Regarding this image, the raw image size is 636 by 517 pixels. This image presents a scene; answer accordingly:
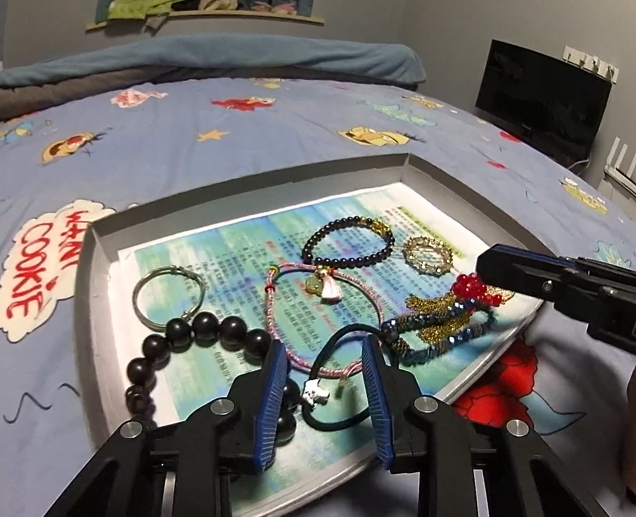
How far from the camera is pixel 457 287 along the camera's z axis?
194 millimetres

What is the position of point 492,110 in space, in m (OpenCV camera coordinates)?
(0.929, -0.811, 1.329)

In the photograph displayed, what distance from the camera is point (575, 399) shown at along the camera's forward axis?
12.8 cm

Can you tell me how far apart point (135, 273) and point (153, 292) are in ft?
0.08

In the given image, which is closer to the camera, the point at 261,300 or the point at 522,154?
the point at 261,300

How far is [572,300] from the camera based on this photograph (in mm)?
95

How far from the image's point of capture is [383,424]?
7.3 cm

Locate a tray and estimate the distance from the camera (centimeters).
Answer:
(95, 302), 13.8 centimeters

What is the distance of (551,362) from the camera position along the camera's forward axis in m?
0.15

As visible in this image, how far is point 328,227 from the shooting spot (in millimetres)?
231

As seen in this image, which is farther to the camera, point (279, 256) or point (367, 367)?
point (279, 256)

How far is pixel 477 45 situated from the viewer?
1.39 meters

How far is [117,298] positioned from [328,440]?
0.14 m

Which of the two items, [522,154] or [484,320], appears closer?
[484,320]

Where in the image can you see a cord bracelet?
(326,382)

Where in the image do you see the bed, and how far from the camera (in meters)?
(226,151), 0.346 meters

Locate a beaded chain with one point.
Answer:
(441, 327)

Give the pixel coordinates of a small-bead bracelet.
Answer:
(349,246)

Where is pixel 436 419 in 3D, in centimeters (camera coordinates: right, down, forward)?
(3.1, 4.1, 6.8)

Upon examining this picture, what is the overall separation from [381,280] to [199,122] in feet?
1.34

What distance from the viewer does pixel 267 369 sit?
0.319 ft

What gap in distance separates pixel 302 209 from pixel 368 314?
0.11m
